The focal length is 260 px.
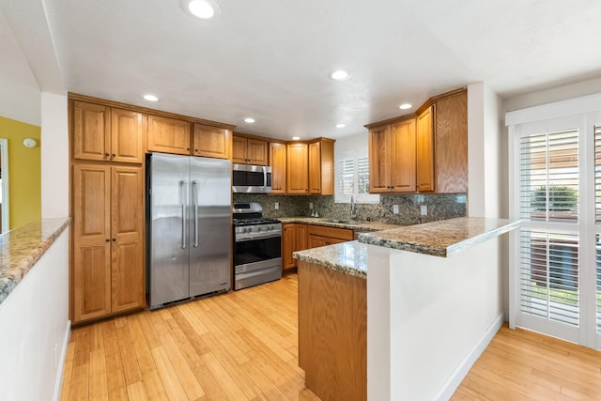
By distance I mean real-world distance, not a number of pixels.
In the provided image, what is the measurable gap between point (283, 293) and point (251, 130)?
2435 mm

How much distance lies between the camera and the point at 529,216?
8.21ft

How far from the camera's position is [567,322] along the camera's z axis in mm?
2316

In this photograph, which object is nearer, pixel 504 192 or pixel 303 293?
pixel 303 293

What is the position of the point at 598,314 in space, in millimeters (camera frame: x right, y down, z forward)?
(2508, 956, 2180)

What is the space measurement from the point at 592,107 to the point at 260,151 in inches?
150

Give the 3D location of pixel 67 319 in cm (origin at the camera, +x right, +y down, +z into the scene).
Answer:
(-214, 110, 238)

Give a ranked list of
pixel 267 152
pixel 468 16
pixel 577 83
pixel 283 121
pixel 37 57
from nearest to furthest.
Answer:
pixel 468 16
pixel 37 57
pixel 577 83
pixel 283 121
pixel 267 152

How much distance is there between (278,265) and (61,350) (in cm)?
259

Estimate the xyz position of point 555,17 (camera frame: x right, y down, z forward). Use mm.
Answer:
(1470, -1056, 1494)

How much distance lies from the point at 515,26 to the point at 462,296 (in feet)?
5.88

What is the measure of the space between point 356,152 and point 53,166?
3.88m

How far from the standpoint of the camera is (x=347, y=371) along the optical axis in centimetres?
149

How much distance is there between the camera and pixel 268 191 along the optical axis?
4.31 m

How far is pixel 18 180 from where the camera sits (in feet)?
12.6

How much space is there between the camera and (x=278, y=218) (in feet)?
16.0

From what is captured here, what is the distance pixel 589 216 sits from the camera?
7.30 ft

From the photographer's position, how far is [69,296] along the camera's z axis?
101 inches

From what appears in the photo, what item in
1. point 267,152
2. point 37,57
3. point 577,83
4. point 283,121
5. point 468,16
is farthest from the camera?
point 267,152

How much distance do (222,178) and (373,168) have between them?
2086 mm

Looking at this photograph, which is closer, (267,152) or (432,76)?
(432,76)

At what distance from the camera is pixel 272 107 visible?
2.95 meters
